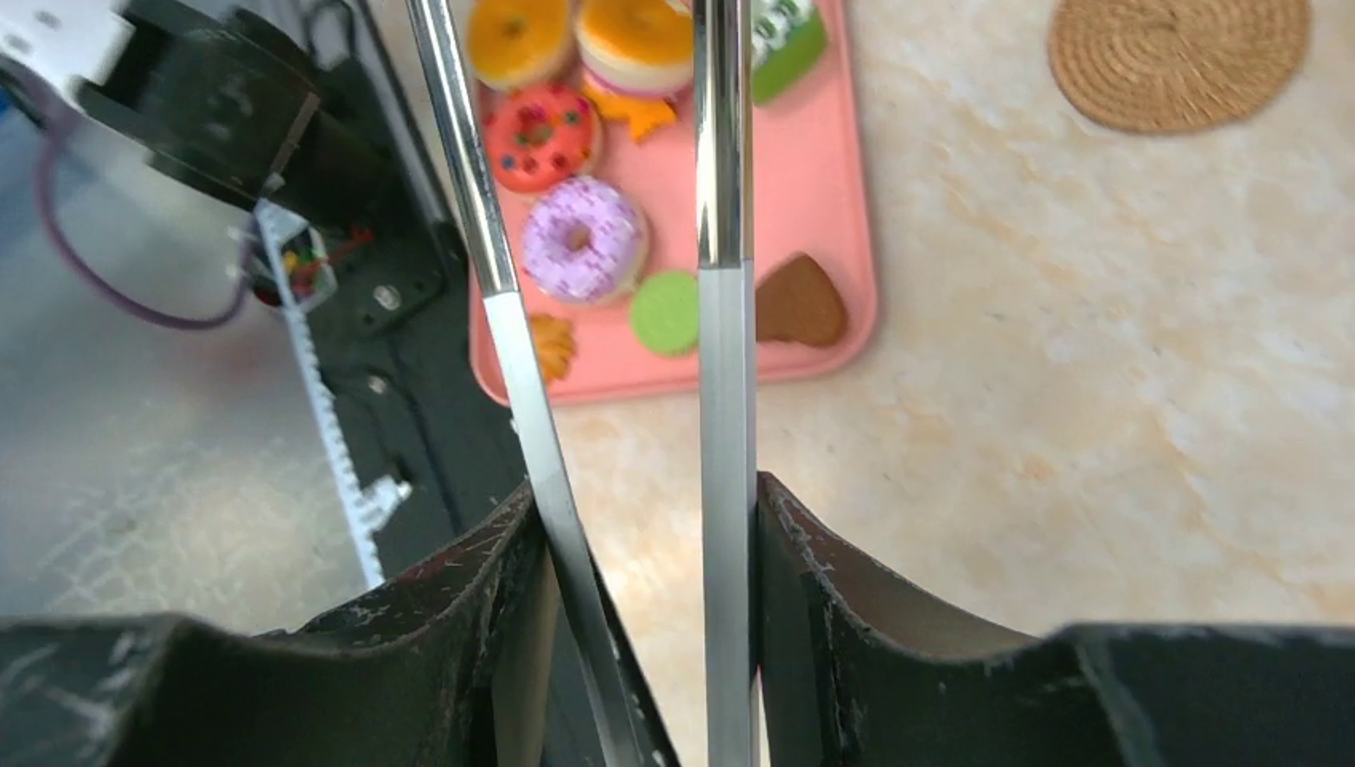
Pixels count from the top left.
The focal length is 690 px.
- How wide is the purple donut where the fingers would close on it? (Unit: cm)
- 6.4cm
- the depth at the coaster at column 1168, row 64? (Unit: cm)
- 30.6cm
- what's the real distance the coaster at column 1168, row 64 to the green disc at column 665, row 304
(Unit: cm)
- 25.4cm
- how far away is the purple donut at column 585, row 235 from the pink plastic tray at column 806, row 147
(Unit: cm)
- 12.3cm
